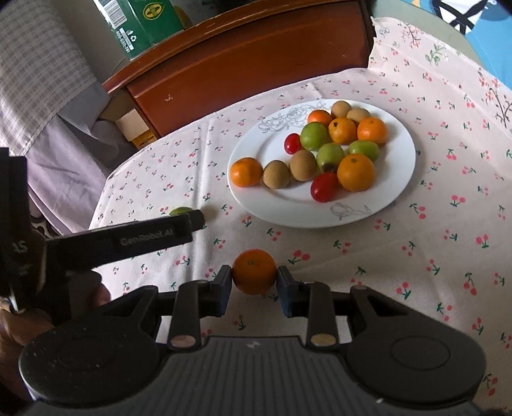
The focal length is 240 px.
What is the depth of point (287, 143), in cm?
25.1
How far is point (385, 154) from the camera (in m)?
0.20
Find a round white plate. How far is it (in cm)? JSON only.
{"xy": [288, 207], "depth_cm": 20.8}
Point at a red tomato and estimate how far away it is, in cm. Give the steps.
Pixel: (324, 185)
Opposite edges: (321, 174), (328, 201)
Size in the image = √((328 - 321)² + (201 - 174)²) = 28 px
Physical size ≈ 2.4 cm
Depth = focal length · physical size / size in the image = 240 · 2.4 / 28 = 20.6 cm
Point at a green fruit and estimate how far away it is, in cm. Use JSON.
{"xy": [313, 135], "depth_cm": 23.2}
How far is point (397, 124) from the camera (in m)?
0.21
